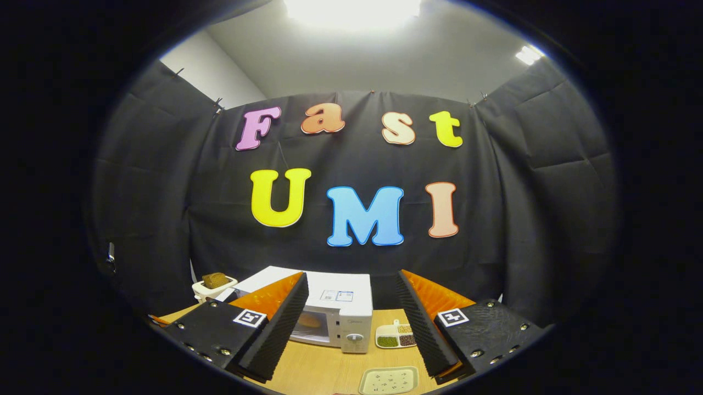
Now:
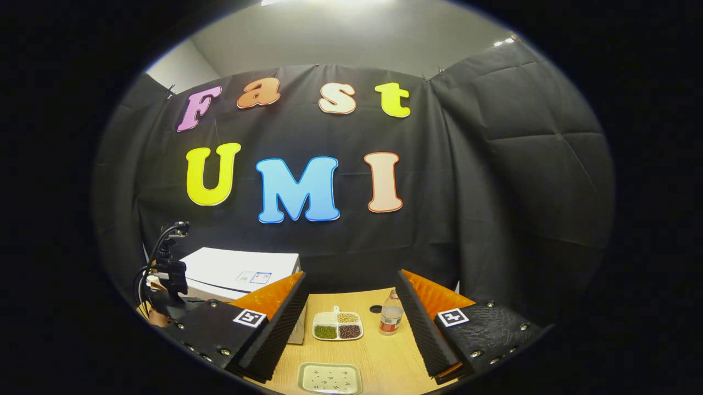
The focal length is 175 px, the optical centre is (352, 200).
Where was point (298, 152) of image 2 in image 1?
[366, 181]
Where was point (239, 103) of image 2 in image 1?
[303, 128]
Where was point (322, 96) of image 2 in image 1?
[384, 126]
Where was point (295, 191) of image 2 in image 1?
[364, 218]
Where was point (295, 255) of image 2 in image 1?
[367, 276]
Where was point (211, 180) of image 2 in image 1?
[280, 203]
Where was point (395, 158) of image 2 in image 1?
[452, 187]
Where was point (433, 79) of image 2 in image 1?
[478, 105]
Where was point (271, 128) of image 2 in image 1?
[340, 156]
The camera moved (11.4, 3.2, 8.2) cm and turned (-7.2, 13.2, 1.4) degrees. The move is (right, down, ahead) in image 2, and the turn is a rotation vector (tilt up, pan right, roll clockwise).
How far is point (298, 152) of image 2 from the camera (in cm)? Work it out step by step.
Match in image 1: (366, 181)
Lens distortion: too large to triangulate
Depth ≈ 69.5 cm
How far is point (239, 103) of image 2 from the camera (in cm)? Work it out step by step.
Match in image 1: (303, 128)
Lens distortion: too large to triangulate
Depth ≈ 61.5 cm
